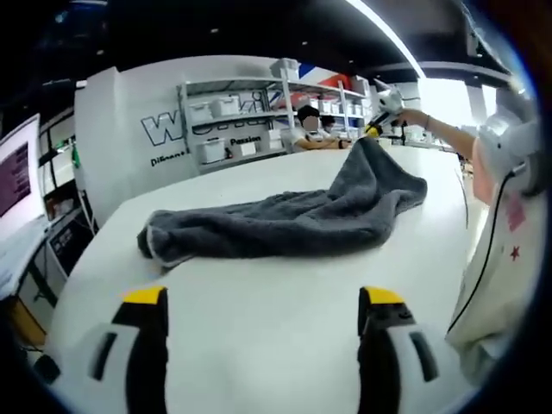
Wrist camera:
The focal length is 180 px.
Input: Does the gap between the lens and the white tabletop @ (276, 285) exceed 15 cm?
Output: Yes.
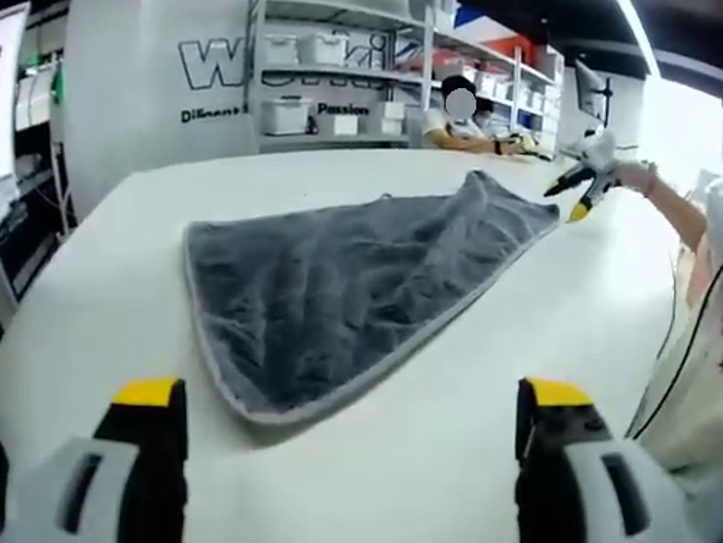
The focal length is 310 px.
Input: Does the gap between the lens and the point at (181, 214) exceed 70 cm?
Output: No.
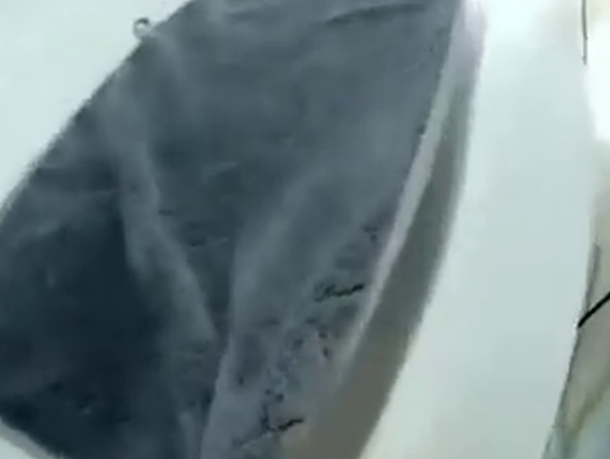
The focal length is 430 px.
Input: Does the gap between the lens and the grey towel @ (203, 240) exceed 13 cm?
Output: Yes.
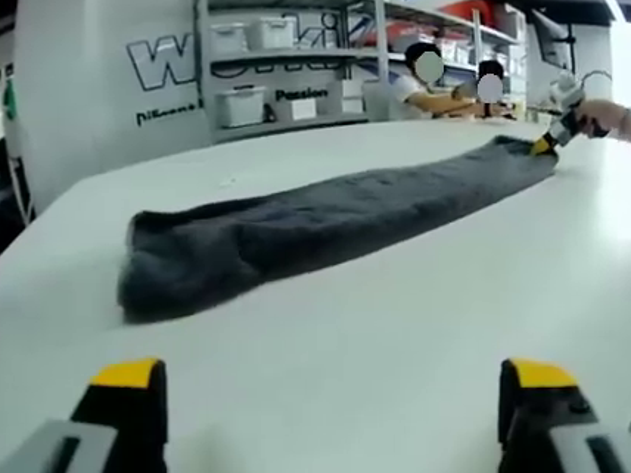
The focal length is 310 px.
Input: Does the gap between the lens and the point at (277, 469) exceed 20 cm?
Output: No.
